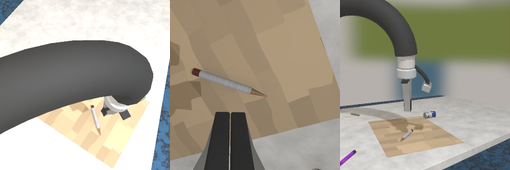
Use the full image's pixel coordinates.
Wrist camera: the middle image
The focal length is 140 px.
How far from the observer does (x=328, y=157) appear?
0.237 m

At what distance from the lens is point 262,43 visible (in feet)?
0.601

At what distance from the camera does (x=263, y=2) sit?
16.7 centimetres

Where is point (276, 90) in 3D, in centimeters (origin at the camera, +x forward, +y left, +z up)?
(20.4, -2.8, -0.7)

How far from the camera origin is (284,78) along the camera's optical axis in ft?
0.648

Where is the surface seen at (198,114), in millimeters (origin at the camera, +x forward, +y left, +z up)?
(229, 98, -52)

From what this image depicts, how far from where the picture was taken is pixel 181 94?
0.218 metres

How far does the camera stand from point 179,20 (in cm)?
17.8

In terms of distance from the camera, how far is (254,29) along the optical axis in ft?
0.583

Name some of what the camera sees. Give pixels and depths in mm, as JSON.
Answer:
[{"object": "pen", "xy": [226, 82], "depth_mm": 194}]

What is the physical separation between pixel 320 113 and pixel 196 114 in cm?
19.3

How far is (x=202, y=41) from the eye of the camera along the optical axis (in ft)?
0.611

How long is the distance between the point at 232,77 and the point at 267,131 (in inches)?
4.13
